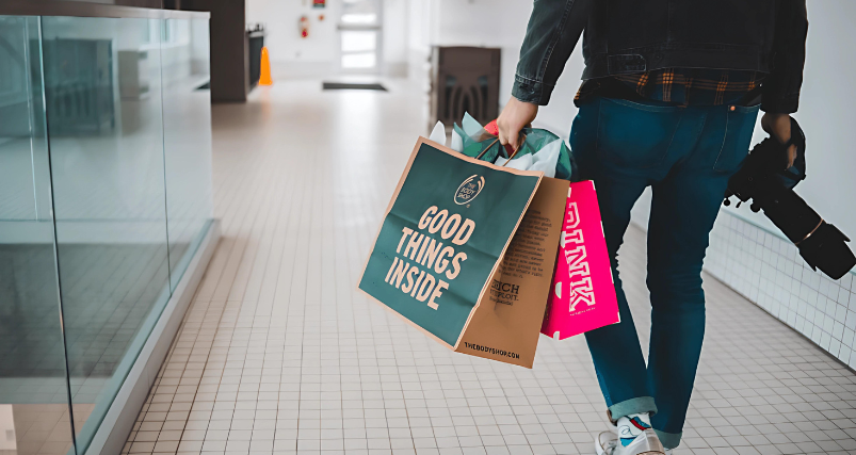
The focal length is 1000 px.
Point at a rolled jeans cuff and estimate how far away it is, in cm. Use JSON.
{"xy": [632, 407], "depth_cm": 261.9}
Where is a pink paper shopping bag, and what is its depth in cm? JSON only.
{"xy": [581, 270], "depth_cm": 238.4}
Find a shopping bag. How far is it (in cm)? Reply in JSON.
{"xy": [468, 253], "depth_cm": 238.8}
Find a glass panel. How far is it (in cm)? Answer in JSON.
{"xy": [187, 139], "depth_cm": 429.1}
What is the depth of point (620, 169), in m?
2.483
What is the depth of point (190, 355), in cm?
360.1
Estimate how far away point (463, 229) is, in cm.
241.2
